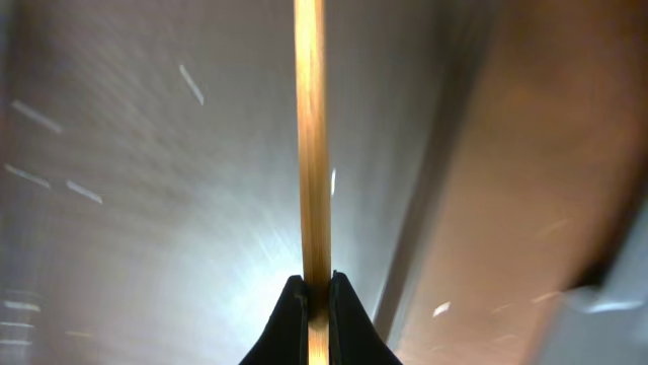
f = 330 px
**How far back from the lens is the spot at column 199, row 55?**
approx. 0.22 m

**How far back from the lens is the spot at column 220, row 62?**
approx. 0.21 m

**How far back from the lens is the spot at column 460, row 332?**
approx. 0.21 m

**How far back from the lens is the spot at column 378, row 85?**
approx. 0.20 m

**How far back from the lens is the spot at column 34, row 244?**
approx. 0.25 m

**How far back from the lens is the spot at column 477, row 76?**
approx. 0.19 m

